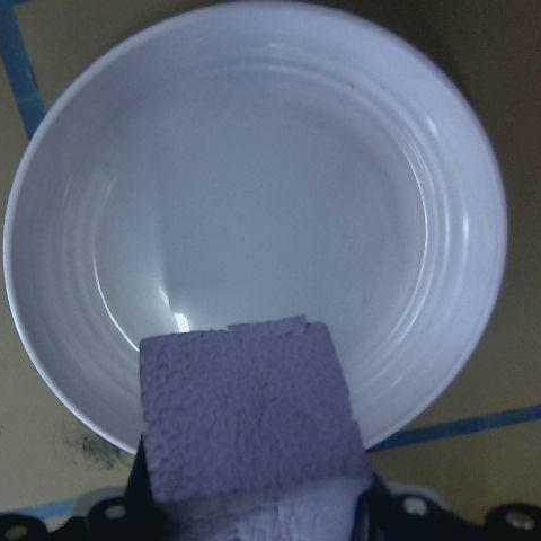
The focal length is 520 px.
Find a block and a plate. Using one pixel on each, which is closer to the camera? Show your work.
Block: pixel (247, 419), depth ≈ 12.6 cm
Plate: pixel (258, 180), depth ≈ 21.5 cm
Compare the depths: 12.6 < 21.5
Closer to the camera: block
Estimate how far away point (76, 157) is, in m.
0.195
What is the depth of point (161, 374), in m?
0.139
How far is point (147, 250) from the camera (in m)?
0.223
